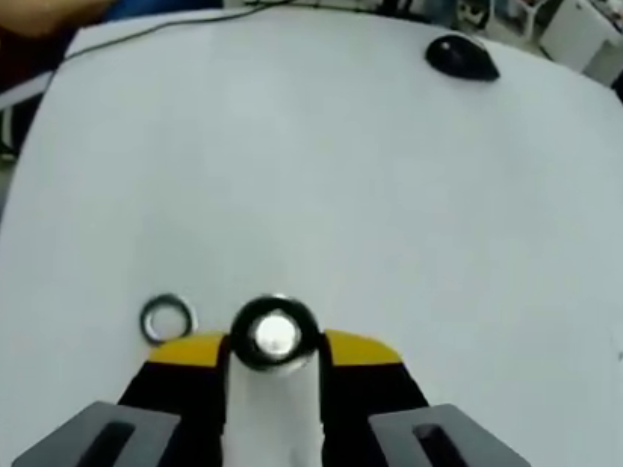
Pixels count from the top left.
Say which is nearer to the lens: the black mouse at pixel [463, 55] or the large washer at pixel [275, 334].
The large washer is closer to the camera.
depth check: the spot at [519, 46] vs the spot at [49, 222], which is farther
The spot at [519, 46] sits farther back.
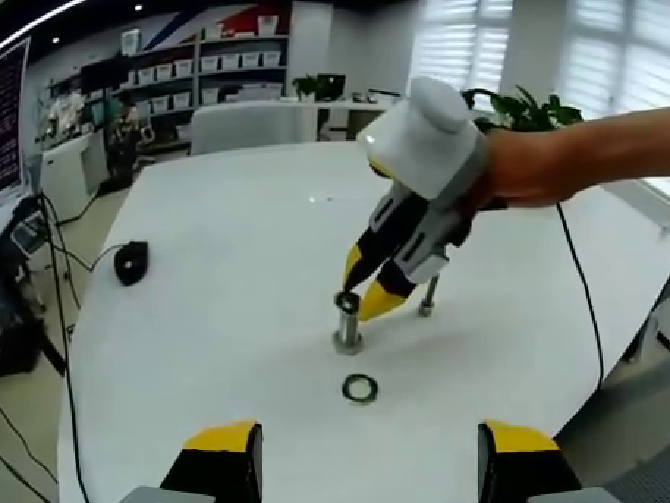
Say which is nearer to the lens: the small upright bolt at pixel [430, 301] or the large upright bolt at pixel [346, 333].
The large upright bolt is closer to the camera.
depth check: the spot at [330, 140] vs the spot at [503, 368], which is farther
The spot at [330, 140] sits farther back.
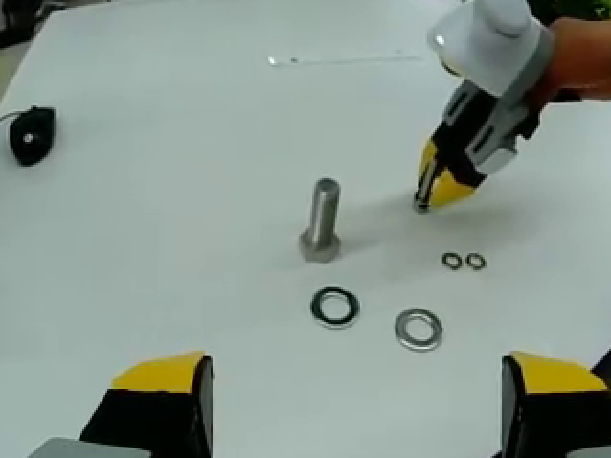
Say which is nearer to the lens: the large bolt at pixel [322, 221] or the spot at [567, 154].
The large bolt at pixel [322, 221] is closer to the camera.
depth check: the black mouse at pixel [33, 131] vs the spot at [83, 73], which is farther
The spot at [83, 73] sits farther back.
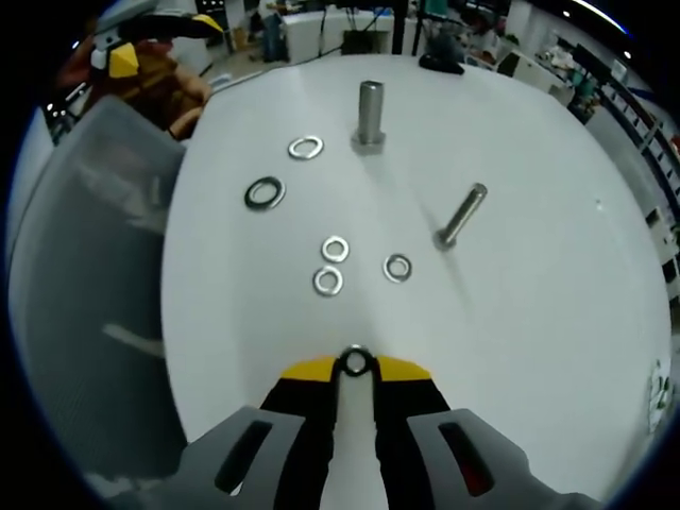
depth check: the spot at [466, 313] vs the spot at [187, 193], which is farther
The spot at [187, 193] sits farther back.
